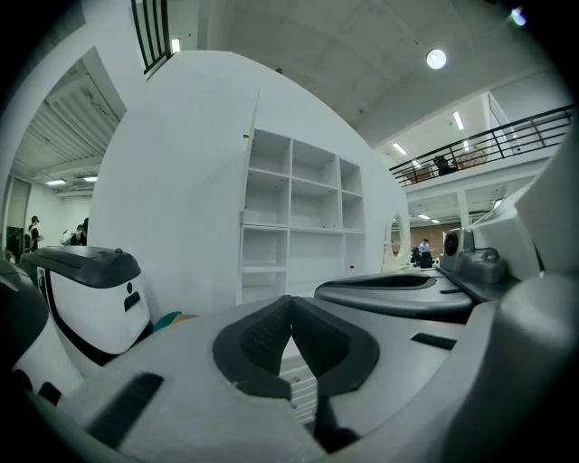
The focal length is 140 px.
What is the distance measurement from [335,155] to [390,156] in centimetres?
634.7

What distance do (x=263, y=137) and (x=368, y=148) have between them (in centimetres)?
163.2

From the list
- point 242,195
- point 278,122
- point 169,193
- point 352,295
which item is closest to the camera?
point 352,295

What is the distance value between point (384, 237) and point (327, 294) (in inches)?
74.34

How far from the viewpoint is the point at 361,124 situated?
3811mm

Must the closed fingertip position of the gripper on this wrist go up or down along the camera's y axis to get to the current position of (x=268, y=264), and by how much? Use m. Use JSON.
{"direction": "down", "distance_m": 0.195}

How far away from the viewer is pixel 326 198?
1102 mm

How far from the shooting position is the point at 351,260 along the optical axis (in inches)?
46.93

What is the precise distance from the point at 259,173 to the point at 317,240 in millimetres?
713

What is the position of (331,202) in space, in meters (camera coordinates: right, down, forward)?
(0.333, -0.219, 1.042)

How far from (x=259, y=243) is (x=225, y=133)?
93.7cm

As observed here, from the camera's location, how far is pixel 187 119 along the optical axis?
792 millimetres

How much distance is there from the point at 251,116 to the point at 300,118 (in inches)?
20.65

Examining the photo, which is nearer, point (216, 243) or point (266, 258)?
point (216, 243)

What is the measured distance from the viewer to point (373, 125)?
11.545 ft

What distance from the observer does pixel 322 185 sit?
0.930 metres

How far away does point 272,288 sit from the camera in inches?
37.54

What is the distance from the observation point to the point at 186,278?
75.2cm

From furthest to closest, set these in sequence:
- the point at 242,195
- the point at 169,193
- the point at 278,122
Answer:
the point at 278,122 → the point at 169,193 → the point at 242,195

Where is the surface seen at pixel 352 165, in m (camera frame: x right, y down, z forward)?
(0.573, -0.582, 1.113)

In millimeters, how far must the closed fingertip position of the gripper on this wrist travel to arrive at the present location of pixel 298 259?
972

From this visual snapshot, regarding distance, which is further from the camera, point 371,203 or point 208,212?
point 371,203

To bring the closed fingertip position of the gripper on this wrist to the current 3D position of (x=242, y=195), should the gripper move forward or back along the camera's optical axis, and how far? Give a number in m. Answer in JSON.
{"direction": "forward", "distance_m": 0.339}

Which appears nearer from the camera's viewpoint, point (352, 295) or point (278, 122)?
point (352, 295)

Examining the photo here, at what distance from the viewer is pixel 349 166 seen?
1125 millimetres

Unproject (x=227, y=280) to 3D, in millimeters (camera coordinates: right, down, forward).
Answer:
(-421, 348, 854)

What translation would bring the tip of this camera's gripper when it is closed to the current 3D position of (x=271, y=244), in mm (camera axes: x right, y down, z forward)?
(-136, 55, 880)
